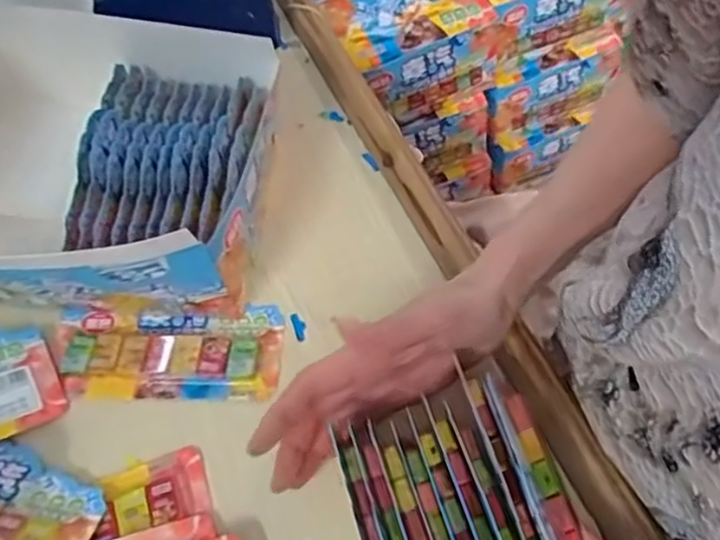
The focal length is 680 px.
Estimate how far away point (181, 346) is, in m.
0.424
